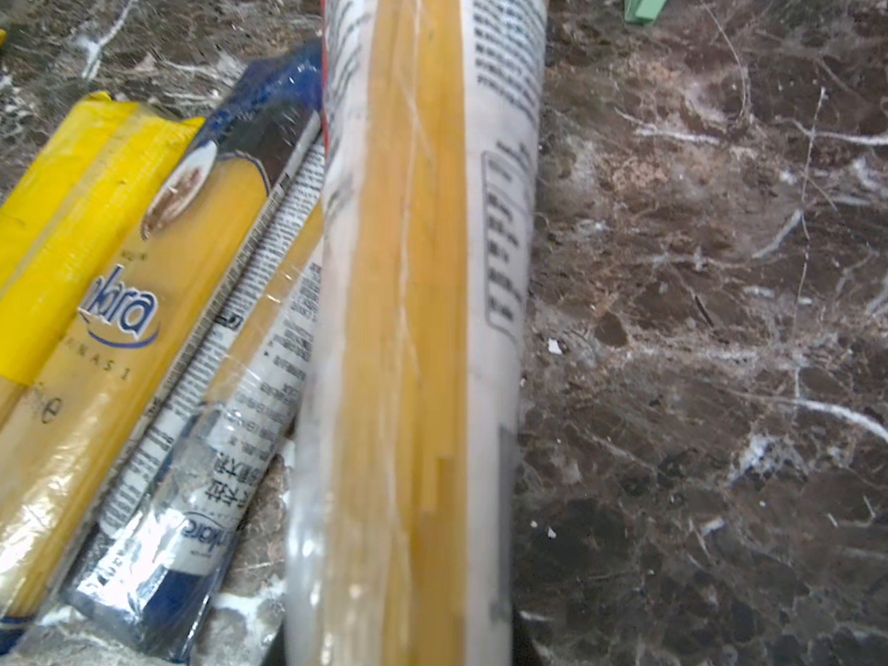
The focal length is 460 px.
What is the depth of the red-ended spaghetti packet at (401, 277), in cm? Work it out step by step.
Actual size ≈ 3.8 cm
Endpoints: (322, 273), (528, 284)
Apparent size = √((528 - 322)² + (284 - 273)²) = 206 px
Depth = focal length × actual size / apparent size = 460 × 3.8 / 206 = 8.5 cm
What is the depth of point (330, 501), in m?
0.071
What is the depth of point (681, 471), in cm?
21.0
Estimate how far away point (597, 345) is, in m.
0.230
